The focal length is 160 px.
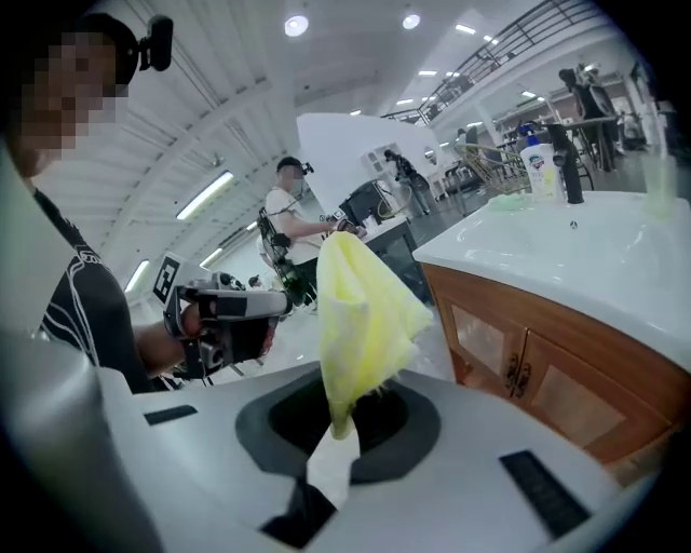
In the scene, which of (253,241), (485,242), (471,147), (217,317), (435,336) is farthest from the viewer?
(253,241)

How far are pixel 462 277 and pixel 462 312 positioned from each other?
0.431 feet

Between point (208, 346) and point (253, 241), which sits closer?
point (208, 346)

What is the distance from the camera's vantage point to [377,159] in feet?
10.29

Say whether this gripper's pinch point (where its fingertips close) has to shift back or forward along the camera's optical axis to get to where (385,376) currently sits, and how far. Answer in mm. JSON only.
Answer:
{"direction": "back", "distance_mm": 29}

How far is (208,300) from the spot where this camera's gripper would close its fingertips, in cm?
14.3

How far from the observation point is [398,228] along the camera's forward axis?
3.480 ft

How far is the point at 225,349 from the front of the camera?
166 millimetres

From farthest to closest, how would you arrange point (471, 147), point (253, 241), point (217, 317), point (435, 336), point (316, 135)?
point (253, 241)
point (316, 135)
point (435, 336)
point (471, 147)
point (217, 317)

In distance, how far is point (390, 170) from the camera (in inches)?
127.21

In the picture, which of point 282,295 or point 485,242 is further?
point 485,242

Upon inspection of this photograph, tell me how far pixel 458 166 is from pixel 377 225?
1138 mm

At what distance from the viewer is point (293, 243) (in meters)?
1.06

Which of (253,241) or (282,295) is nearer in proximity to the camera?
(282,295)

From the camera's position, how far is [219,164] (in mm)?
1584

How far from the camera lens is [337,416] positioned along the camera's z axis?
0.264 ft

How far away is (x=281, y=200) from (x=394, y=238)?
0.79 metres

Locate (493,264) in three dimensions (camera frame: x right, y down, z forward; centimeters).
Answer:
(23.8, -2.5, 20.7)

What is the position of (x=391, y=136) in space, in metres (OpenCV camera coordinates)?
(1.099, -3.389, 3.062)

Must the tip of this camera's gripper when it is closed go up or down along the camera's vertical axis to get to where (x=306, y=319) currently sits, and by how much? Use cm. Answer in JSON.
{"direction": "down", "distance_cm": 59.8}

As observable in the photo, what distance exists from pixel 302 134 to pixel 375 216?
113.79 inches

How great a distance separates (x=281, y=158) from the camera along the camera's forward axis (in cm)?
272.0

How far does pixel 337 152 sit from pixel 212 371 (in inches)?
153.60

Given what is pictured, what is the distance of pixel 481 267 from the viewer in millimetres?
226

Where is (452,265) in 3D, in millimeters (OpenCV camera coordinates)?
(218, -29, 294)

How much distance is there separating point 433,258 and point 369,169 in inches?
145.47

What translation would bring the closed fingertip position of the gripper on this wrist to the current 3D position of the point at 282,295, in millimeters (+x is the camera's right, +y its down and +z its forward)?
(-60, -36, 62)
